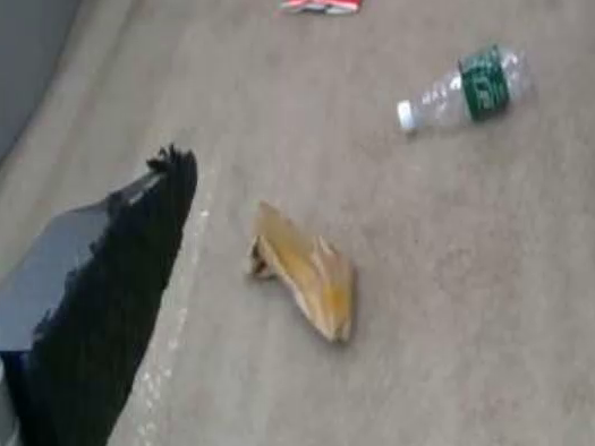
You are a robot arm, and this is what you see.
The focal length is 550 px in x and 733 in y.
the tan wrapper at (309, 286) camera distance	25.2 in
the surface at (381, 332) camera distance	24.2 in
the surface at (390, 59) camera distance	33.2 in
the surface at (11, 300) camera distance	3.1 in
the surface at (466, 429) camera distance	20.6 in
